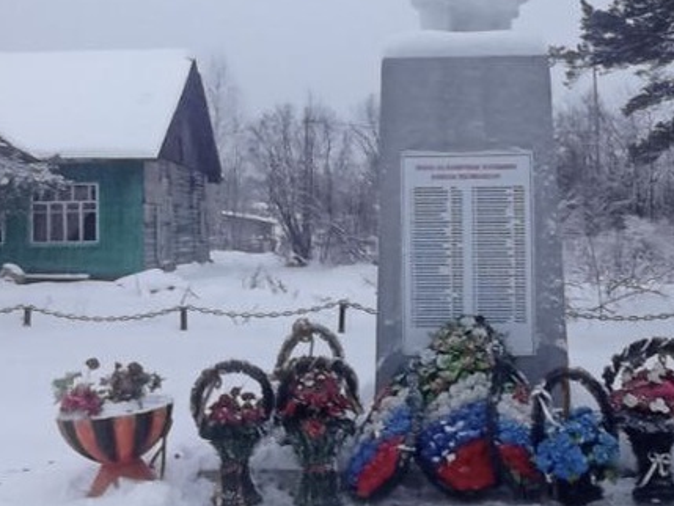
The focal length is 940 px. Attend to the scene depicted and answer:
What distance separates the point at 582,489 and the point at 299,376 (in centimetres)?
179

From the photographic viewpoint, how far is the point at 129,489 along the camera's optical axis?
558 cm

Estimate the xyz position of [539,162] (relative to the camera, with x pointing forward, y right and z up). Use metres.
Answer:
(6.51, 1.43, 0.64)

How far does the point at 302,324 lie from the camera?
662 centimetres

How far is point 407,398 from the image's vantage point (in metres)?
5.97

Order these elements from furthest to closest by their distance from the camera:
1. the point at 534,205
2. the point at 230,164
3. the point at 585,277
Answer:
the point at 230,164 > the point at 585,277 > the point at 534,205

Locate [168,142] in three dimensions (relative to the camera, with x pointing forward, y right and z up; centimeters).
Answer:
(2569, -441, 296)

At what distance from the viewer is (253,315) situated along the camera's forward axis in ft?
45.5

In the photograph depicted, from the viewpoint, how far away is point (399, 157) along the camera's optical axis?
6.70 metres

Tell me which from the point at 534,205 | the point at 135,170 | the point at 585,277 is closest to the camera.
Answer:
the point at 534,205

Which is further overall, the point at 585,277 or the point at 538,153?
the point at 585,277

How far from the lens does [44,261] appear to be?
24.2 m

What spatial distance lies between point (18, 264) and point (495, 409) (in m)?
20.5

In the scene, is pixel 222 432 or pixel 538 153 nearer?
pixel 222 432

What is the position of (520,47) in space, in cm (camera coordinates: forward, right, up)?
(655, 131, 147)

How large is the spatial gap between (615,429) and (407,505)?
4.32 feet

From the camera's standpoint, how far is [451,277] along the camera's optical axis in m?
6.60

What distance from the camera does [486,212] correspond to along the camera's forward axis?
21.6 ft

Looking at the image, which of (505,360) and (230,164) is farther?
(230,164)

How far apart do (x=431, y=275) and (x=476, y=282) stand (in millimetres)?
326

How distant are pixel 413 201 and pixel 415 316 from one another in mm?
812

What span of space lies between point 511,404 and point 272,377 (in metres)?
1.51

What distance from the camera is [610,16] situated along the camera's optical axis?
13.9 metres
